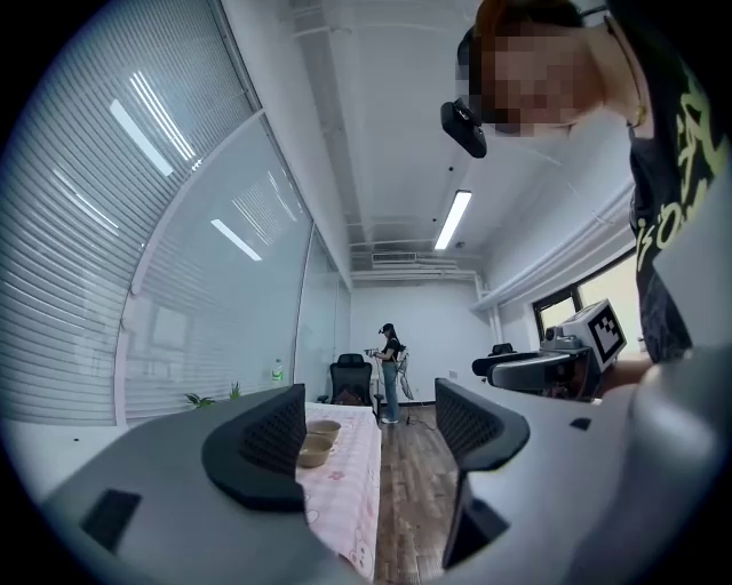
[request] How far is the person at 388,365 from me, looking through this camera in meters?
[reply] 2.57
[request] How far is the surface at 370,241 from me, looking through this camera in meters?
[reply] 3.47
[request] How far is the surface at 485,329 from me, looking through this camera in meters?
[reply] 3.33
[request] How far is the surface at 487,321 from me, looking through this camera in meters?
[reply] 3.39
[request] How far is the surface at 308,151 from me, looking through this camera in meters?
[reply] 1.37
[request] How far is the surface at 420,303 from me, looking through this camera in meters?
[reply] 3.65
